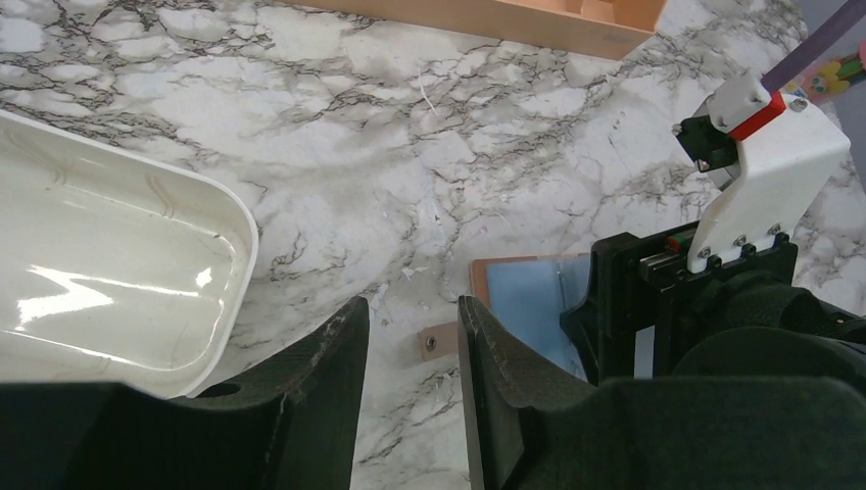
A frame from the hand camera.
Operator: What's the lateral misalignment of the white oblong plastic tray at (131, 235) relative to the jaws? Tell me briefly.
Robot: 0.167 meters left or so.
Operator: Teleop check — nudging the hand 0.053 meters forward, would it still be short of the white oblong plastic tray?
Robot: yes
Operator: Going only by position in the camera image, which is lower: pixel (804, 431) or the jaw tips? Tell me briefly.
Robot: In the camera image, pixel (804, 431) appears lower than the jaw tips.
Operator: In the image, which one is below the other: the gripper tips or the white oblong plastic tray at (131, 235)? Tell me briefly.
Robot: The gripper tips appear below the white oblong plastic tray at (131, 235) in the image.
